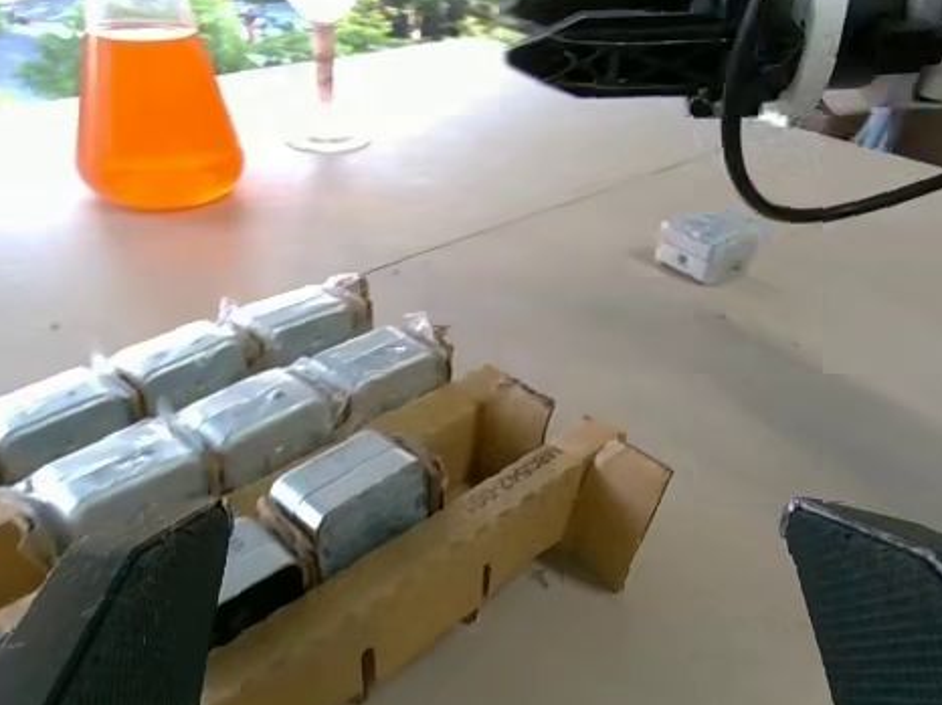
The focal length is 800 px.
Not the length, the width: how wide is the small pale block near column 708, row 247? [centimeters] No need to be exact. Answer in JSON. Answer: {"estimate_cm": 5}
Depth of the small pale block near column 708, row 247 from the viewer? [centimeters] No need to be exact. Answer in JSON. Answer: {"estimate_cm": 43}
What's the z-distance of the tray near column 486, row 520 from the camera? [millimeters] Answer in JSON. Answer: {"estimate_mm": 224}
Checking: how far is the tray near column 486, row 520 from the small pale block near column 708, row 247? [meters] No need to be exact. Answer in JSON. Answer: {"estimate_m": 0.27}
